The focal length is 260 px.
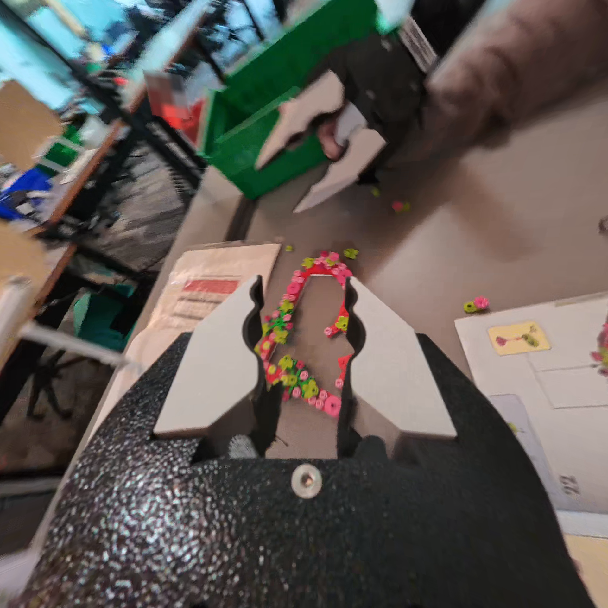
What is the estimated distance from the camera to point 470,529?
0.144ft

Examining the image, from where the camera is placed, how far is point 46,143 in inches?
49.09

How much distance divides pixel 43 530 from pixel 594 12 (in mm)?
787

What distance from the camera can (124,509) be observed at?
0.049 meters

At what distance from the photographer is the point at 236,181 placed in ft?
1.277

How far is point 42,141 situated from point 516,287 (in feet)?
6.358

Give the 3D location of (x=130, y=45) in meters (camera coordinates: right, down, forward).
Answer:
(-2.666, -3.978, 3.929)

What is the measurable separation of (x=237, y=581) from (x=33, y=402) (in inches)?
109.05

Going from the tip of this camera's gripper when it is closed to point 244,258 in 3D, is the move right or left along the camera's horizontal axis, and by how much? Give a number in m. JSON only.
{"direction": "left", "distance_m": 0.085}

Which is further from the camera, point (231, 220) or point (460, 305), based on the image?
point (231, 220)

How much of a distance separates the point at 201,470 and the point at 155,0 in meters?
6.458

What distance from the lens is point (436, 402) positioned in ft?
0.227

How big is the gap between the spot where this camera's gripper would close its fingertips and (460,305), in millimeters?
149

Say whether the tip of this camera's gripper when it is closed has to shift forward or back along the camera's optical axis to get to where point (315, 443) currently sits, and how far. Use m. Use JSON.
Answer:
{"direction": "forward", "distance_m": 0.070}

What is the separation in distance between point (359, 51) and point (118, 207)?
401.5cm

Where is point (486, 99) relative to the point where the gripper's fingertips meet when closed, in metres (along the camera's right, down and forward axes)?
(0.181, -0.188, 0.101)

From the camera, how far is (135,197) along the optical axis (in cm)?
311.9

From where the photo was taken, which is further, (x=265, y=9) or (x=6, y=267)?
(x=265, y=9)

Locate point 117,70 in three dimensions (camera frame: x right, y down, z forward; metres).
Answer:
(-2.919, -3.663, 3.996)

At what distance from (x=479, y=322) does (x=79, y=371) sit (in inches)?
105.49

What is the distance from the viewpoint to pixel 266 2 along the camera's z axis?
12.037 feet

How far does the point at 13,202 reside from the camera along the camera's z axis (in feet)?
3.872

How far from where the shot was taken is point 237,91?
1.463 feet

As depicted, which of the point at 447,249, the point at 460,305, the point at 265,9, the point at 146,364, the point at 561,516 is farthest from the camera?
the point at 265,9

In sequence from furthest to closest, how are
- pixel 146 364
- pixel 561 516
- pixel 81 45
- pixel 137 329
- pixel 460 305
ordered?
pixel 81 45
pixel 137 329
pixel 146 364
pixel 460 305
pixel 561 516

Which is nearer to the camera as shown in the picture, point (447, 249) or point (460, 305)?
point (460, 305)

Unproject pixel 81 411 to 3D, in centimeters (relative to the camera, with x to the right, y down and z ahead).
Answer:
(-153.7, 74.5, 176.3)
